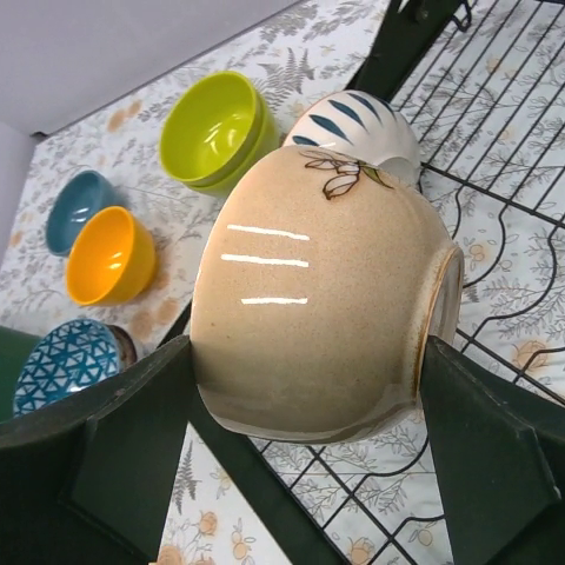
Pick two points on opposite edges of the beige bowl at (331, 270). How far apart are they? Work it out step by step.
Real span: about 9.1 cm
Edges: (292, 440), (361, 163)
Span in pixels = sqrt((361 - 292)^2 + (440 - 163)^2) = 285 px
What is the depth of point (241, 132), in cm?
45.4
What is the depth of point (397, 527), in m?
0.301
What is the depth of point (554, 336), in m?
0.287
